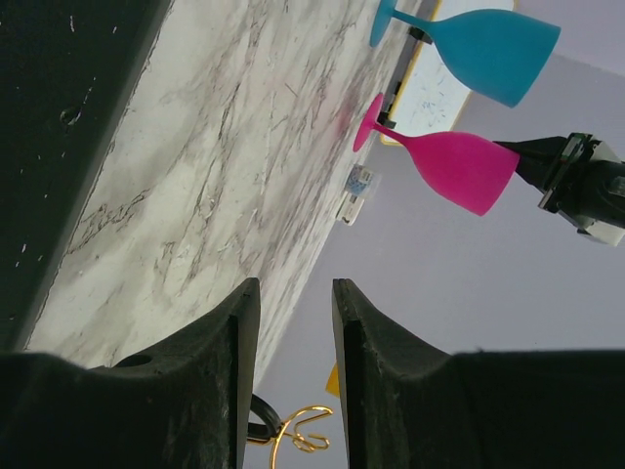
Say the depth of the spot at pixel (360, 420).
7.6 cm

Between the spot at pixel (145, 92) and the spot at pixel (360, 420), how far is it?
12.8 cm

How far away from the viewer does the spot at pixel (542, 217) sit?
79.4 cm

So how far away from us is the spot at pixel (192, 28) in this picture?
14.5 cm

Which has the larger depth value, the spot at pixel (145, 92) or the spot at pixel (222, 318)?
the spot at pixel (145, 92)

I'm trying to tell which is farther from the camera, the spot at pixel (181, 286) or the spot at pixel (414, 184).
the spot at pixel (414, 184)

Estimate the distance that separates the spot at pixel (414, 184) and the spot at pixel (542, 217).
27.1 cm

